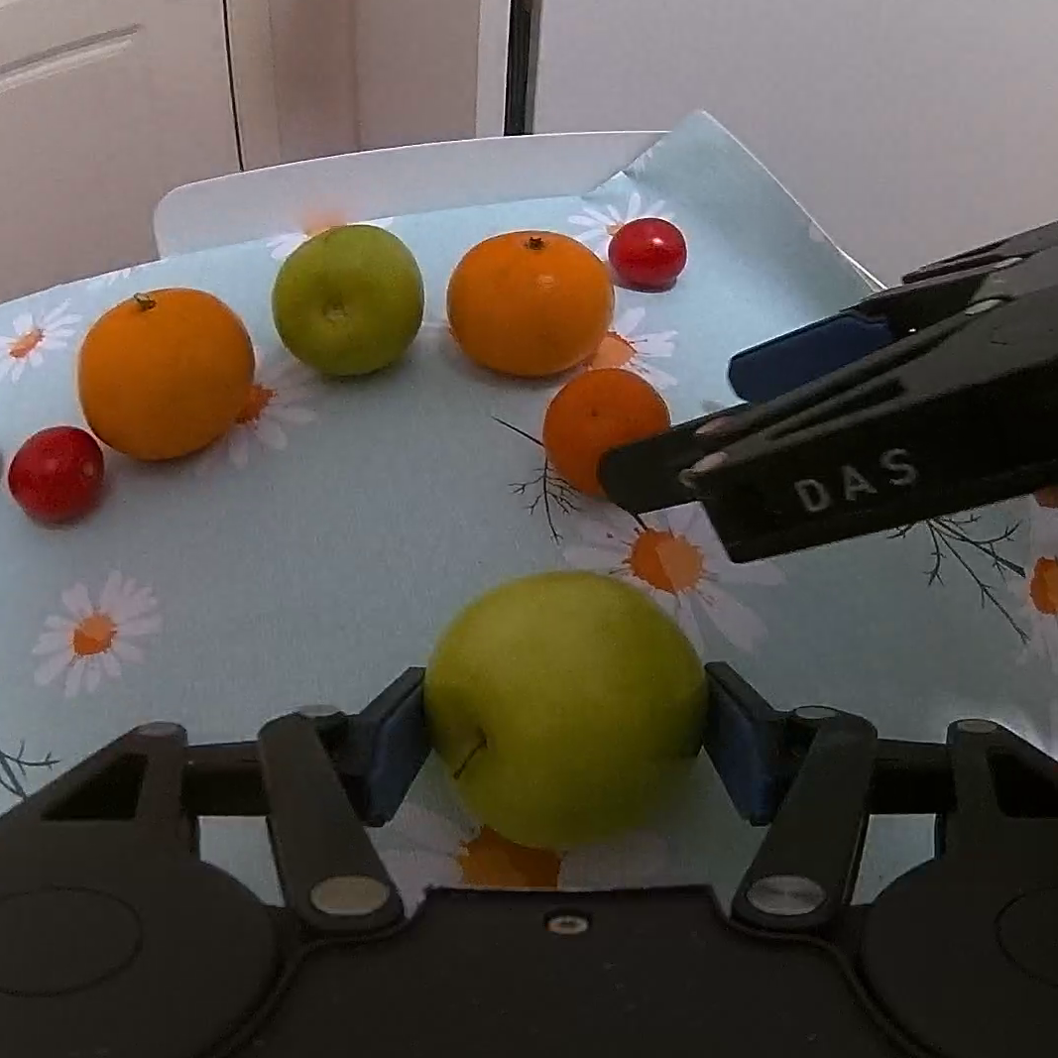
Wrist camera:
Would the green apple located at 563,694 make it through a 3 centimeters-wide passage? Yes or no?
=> no
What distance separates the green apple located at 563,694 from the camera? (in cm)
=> 11.8
